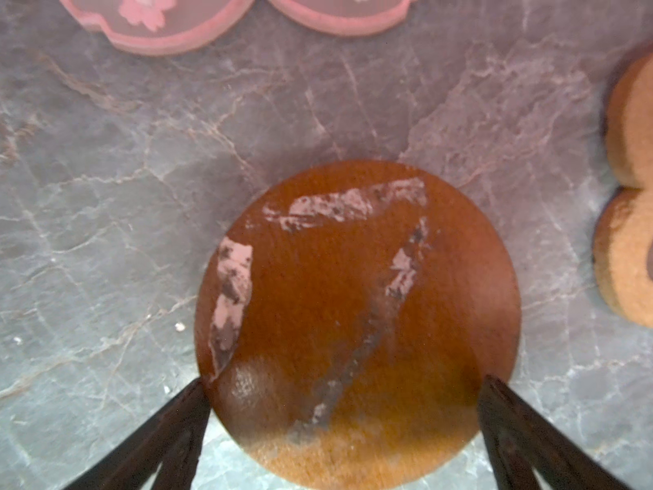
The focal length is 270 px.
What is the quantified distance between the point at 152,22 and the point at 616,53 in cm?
15.2

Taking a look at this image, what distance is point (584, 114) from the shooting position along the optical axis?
0.091 meters

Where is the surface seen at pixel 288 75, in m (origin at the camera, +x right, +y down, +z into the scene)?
(-0.012, -0.051, 0.088)

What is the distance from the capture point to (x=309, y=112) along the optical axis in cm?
9.0

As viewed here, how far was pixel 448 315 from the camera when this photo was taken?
0.084 metres

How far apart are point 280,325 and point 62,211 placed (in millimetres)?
79

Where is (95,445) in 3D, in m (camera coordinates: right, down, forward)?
(-0.084, 0.069, 0.107)

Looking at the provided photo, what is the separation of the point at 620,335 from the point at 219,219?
161 mm

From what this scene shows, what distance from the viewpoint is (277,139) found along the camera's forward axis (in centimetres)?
9.1

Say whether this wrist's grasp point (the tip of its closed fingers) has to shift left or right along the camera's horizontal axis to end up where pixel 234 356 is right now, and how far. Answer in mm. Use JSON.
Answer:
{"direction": "left", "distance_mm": 32}

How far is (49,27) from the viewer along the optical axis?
8.5cm

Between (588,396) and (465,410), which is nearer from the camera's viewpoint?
(465,410)

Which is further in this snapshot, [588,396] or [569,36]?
[588,396]

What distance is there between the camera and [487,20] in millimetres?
86

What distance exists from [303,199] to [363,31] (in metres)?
0.054

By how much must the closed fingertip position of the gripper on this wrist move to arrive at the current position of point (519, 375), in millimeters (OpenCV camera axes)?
(74, 1, 12)

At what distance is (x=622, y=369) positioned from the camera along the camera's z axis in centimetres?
10.8

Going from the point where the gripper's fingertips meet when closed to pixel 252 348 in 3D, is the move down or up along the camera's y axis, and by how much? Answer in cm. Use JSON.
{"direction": "up", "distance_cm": 1.9}

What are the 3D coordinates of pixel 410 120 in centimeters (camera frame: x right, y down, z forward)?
(2.9, -4.0, 9.1)

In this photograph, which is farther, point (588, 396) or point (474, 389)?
point (588, 396)

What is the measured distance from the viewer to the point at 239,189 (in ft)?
0.306

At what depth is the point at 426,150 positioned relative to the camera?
0.303 feet

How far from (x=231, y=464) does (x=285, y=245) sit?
0.286 feet

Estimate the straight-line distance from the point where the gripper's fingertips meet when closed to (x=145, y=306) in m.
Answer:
0.073
